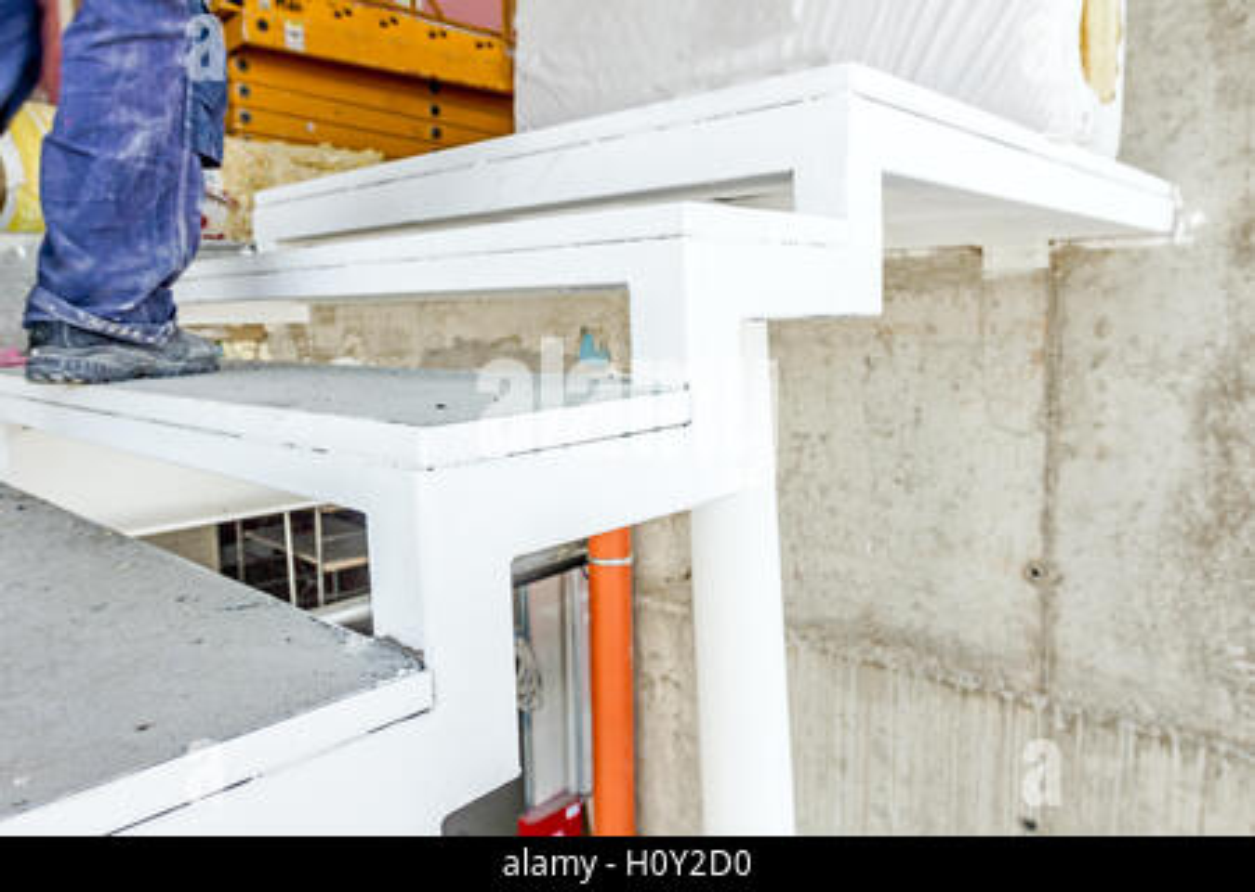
1. what is the distance from camera to the orange pvc pipe at column 612, row 684 minus the distance to the surface at column 999, row 377
[a] 96 cm
[b] 388 cm
[c] 193 cm
[d] 47 cm
a
2. what is the distance from camera to the surface at column 291, row 112 minus the distance to the surface at column 87, row 296
[a] 216 cm
[b] 143 cm
a
3. what is the distance from camera to the surface at column 1181, row 23 minus the distance to the work boot at column 112, row 358
[a] 64 cm
[b] 42 cm
a
4. Now find how far the work boot at column 112, row 358 is from the orange pvc pipe at column 612, row 684.
[a] 225 cm
[b] 404 cm
a
5. Taking depth into account, what's the distance between the surface at column 1181, row 23 and the surface at column 87, row 296?
[a] 106 cm
[b] 209 cm
b
